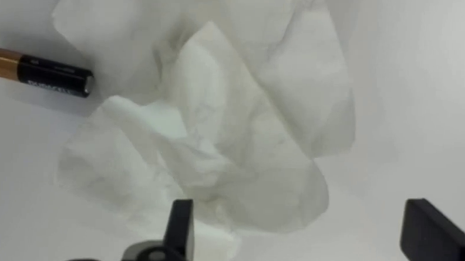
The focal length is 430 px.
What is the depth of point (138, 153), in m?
0.185
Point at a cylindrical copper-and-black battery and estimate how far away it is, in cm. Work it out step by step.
Location: (44, 73)
Edges: (35, 86), (42, 58)
Size in the image = √((42 − 35)² + (86 − 58)²) = 29 px
Real size ≈ 1.3 cm
Depth = focal length × real size ÷ size in the image = 430 × 1.3 ÷ 29 = 19.3 cm
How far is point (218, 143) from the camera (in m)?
0.185
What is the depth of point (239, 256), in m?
0.251
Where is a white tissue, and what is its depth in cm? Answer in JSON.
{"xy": [218, 87], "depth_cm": 18.2}
